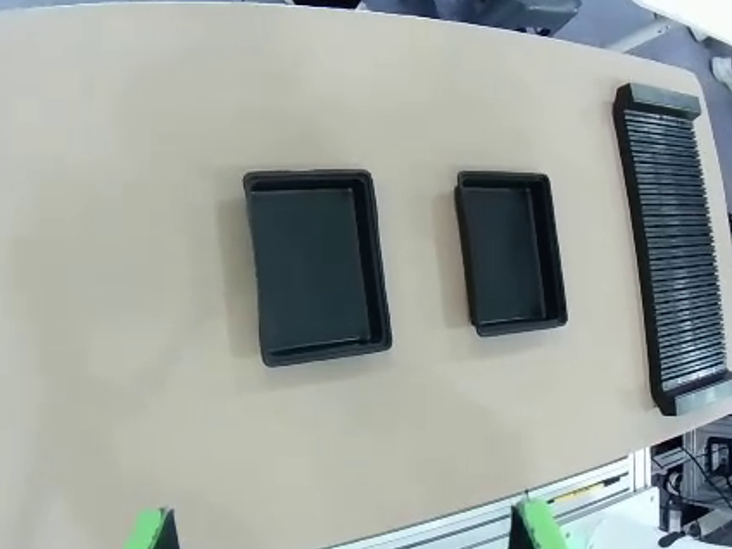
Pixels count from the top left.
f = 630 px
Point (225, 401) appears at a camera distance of 59.1 cm.
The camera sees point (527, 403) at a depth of 73.7 cm.
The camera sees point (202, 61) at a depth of 61.6 cm.
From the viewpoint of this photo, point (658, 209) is 84.6 cm away.
